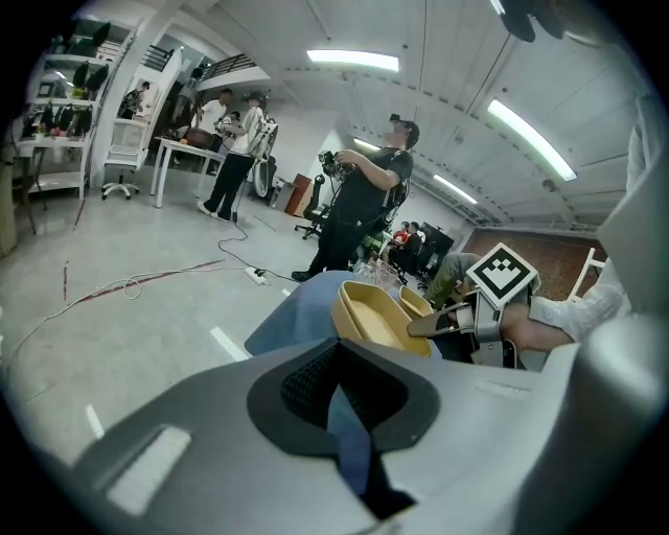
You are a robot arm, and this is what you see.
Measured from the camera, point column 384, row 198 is 1.0 m away.
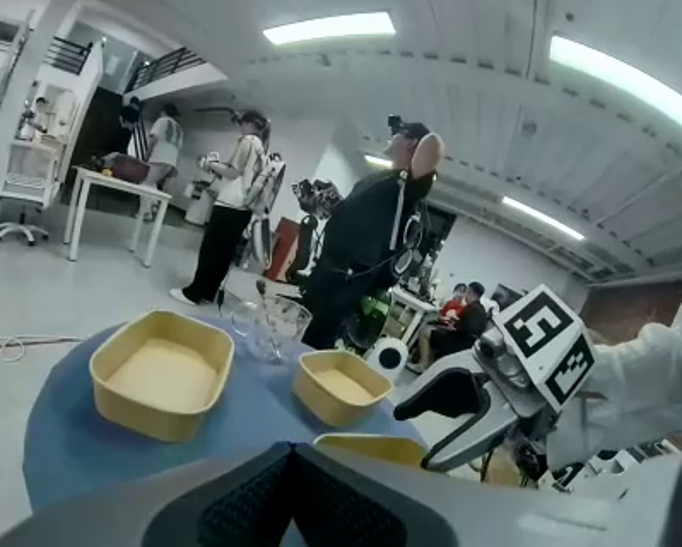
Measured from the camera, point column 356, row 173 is 5.0 m away.
